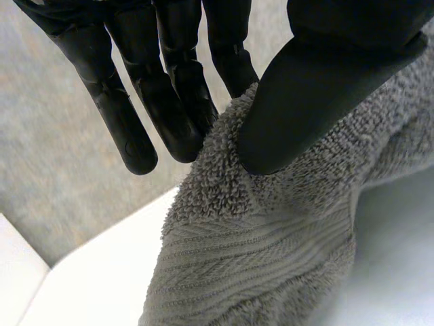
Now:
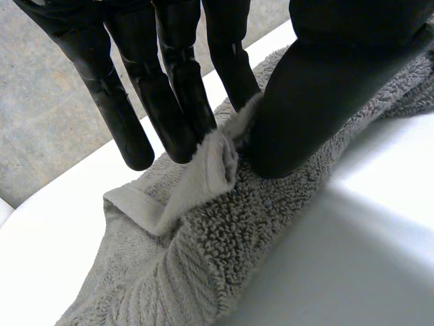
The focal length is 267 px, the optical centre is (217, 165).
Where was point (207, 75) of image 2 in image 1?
hidden
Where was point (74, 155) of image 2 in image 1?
[107, 221]
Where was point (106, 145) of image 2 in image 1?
[136, 214]
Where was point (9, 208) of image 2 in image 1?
[46, 267]
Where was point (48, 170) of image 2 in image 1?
[83, 233]
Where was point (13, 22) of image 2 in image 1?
[76, 117]
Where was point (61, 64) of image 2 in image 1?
[107, 148]
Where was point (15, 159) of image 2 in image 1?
[58, 224]
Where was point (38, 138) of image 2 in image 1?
[79, 207]
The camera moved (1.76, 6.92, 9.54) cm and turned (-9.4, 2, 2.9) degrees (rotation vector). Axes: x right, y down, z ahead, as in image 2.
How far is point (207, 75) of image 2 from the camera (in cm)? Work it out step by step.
In image 1: hidden, so can't triangulate
Depth by eye ≈ 62.9 cm
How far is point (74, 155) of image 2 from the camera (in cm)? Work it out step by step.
In image 1: (107, 221)
Lens distortion: small
Without the rotation = (107, 221) rotated by (9.4, -2, -2.9) degrees = (100, 183)
Shift in y = 183 - 155 = 28 px
Pixels from centre = 183 - 165 = 18 px
Depth = (focal length · move down - pixels from centre · move ahead) / shift = (267 · 6.92 - 18 · 9.54) / 28 = (1847.64 - 171.72) / 28 = 1675.92 / 28 = 59.9 cm
